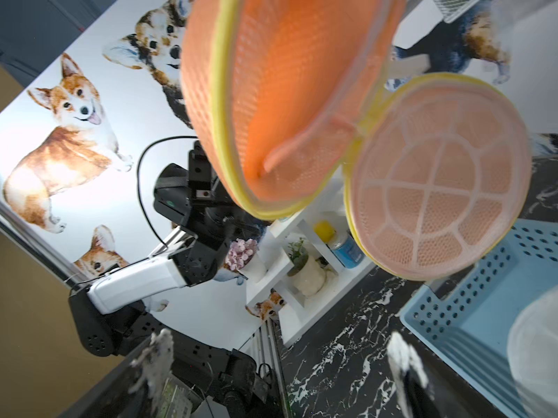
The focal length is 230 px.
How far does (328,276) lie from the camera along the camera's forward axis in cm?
70.5

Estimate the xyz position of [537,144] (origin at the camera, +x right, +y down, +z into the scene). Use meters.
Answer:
(0.559, -0.130, 0.503)

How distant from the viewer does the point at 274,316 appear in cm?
80.1

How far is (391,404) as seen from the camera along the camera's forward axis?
1.151ft

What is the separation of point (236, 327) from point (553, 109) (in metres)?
0.950

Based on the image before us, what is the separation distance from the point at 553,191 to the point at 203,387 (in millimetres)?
728

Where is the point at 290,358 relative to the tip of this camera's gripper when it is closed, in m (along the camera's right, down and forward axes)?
(0.029, 0.303, 0.496)

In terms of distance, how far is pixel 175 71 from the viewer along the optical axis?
2.239ft

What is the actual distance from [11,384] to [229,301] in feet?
2.670

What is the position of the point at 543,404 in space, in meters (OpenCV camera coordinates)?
(0.265, 0.182, 0.229)

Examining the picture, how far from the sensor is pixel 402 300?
471mm

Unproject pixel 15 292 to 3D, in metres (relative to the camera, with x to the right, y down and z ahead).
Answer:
(-0.888, 0.263, 0.791)

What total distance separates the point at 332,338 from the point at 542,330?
36.5 centimetres

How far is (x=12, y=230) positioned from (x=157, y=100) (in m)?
0.506

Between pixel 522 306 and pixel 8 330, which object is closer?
pixel 522 306

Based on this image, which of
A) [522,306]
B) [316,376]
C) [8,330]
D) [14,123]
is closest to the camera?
[522,306]

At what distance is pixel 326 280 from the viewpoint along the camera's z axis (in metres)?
0.697

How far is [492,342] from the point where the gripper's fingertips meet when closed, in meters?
0.383

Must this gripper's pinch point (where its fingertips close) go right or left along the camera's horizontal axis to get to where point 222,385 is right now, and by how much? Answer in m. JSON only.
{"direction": "left", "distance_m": 0.109}

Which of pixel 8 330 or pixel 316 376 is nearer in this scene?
pixel 316 376

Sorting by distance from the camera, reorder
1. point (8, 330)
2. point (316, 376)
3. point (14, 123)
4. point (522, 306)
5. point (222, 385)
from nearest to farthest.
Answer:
point (522, 306)
point (222, 385)
point (316, 376)
point (14, 123)
point (8, 330)

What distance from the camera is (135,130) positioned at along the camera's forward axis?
0.683 m

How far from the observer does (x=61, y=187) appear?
66.9 cm

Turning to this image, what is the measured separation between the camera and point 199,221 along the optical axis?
32.9 cm

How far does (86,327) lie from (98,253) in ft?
1.228

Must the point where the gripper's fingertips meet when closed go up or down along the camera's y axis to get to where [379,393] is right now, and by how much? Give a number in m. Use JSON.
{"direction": "down", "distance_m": 0.227}

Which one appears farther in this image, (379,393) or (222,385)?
(222,385)
